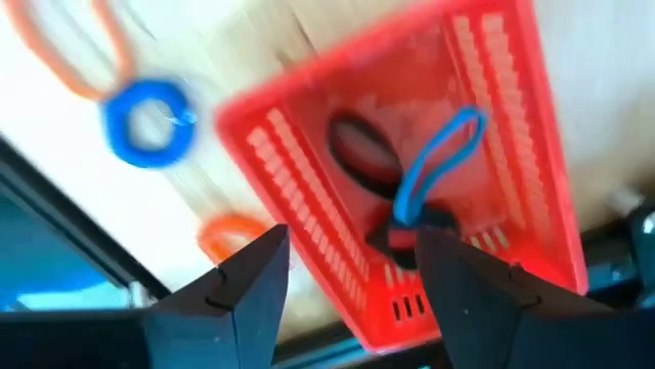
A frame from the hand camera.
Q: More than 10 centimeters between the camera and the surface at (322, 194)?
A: yep
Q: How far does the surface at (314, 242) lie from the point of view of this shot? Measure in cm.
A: 16.1
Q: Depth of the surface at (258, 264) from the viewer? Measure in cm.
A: 7.6
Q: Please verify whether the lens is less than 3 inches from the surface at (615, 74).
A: nope
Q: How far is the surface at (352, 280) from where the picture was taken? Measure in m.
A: 0.186
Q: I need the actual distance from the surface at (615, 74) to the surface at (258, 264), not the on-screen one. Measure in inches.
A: 7.6
